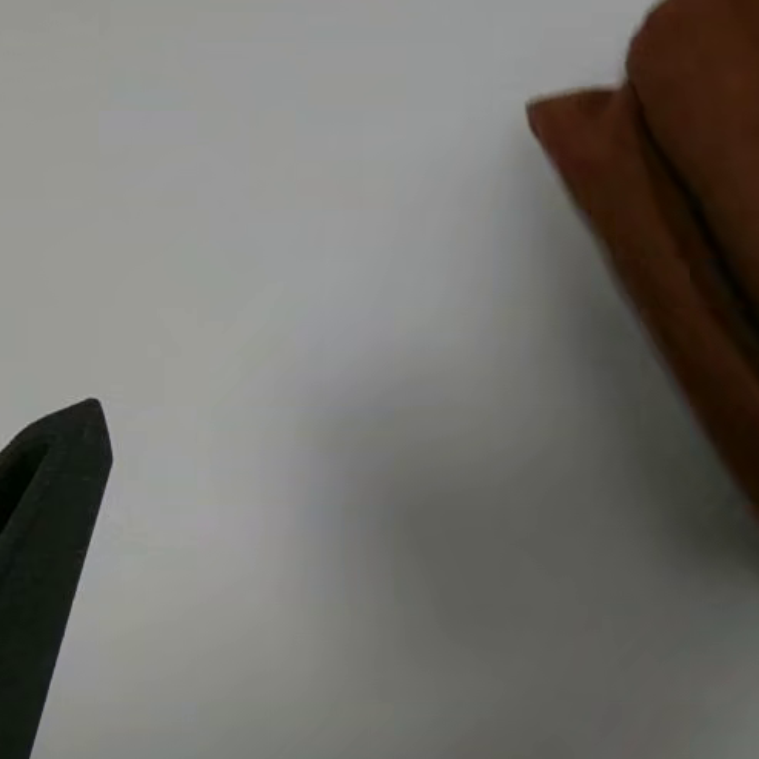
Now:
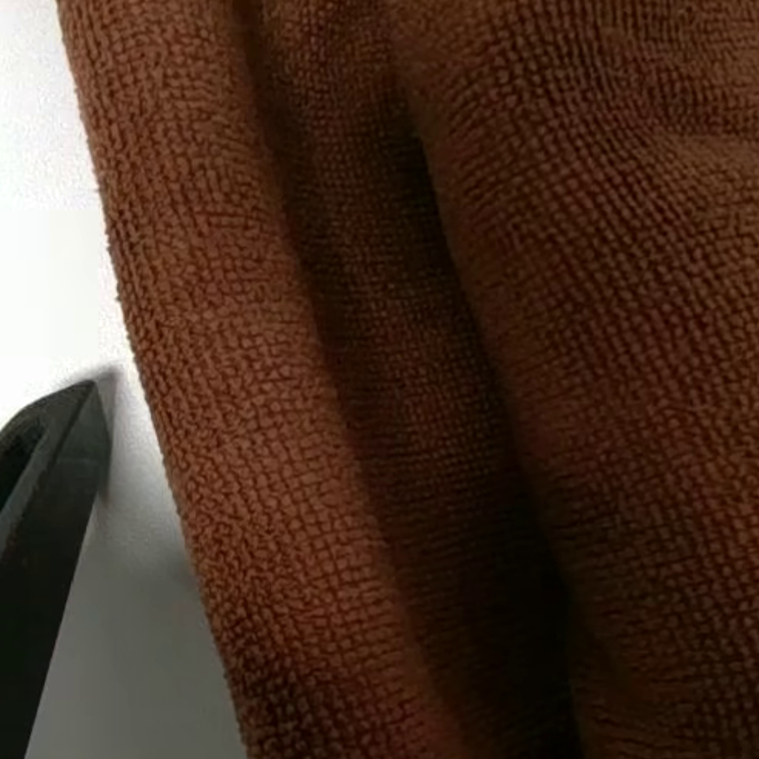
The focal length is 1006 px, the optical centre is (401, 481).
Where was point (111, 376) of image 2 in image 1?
[581, 408]
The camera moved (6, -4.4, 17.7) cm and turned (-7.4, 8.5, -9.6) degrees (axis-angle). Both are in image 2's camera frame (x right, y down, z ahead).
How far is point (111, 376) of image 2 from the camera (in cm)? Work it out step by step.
Match in image 1: (581, 408)
Lens distortion: small
With the camera's turn undone = (581, 408) rotated by (7.4, -8.5, 9.6) degrees = (453, 297)
Disparity in x = 453 - 111 = 342 px
Pixels from centre = 453 - 401 = 52 px
Depth = (focal length · move right - pixels from centre · move ahead) / disparity = (1006 · 6 - 52 · 17.7) / 342 = (6036 - 920.4) / 342 = 5115.6 / 342 = 15.0 cm
